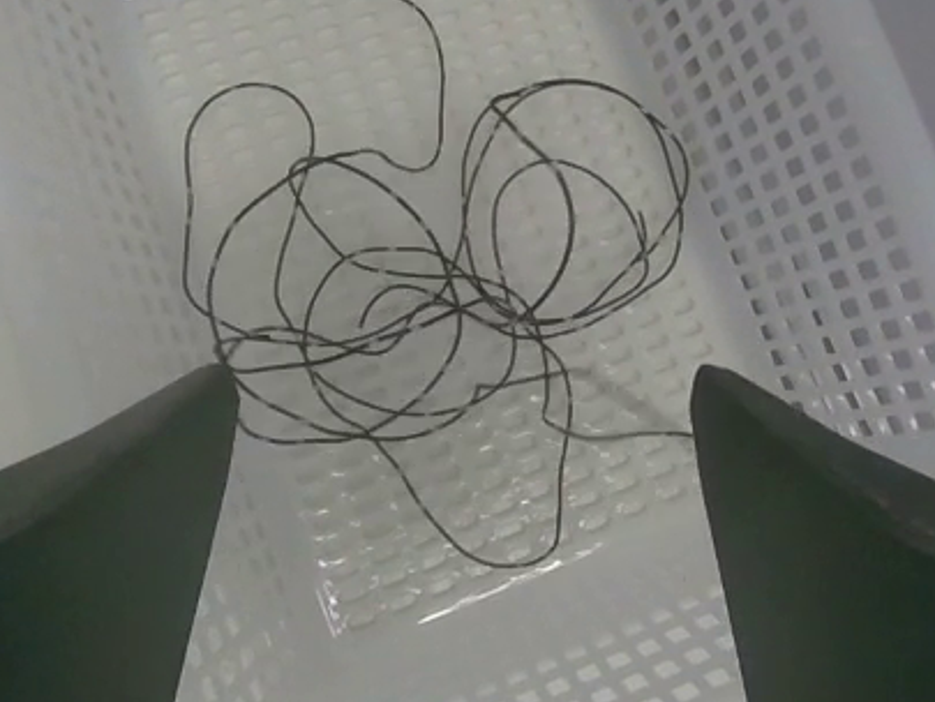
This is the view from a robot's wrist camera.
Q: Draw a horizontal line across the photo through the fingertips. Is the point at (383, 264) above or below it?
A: Above.
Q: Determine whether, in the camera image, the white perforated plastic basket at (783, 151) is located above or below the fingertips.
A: Above.
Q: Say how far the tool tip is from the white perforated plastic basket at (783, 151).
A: About 209 mm.
